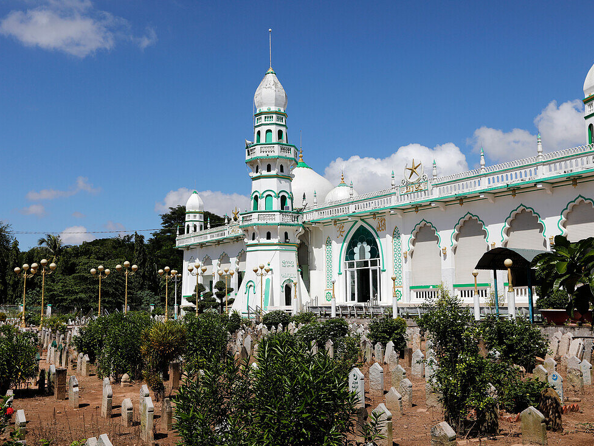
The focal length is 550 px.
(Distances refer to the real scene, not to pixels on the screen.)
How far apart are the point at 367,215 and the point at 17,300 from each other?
1300 inches

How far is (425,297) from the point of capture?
2799 centimetres

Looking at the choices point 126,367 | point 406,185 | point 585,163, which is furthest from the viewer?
point 406,185

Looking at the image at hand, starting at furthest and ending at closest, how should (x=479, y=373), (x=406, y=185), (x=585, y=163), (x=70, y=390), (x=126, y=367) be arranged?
(x=406, y=185)
(x=585, y=163)
(x=126, y=367)
(x=70, y=390)
(x=479, y=373)

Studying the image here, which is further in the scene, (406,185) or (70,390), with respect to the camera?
(406,185)

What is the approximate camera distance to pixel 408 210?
29.4 m

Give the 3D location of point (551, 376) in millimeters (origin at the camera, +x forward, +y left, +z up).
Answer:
(9786, -4512, -2731)

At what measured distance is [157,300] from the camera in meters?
53.9

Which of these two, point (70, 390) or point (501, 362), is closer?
point (501, 362)

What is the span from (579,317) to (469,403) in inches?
485

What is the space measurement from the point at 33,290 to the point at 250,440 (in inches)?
1935

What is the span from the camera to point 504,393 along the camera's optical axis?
8.60m

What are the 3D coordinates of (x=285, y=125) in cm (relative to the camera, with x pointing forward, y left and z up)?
(3435, 71, 603)

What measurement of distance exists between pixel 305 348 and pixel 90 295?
4057 centimetres

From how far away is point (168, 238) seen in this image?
208ft

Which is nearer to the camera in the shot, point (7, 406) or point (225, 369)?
point (225, 369)

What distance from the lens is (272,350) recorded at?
5.93m

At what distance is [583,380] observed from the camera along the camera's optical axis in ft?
37.8

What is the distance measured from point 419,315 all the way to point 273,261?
1280 centimetres

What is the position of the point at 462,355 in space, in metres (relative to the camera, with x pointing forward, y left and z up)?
(8.42, -2.52, -2.02)

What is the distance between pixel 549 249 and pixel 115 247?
55568 mm

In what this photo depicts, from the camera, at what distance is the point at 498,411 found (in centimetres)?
894

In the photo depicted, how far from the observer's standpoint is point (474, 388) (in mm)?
8101
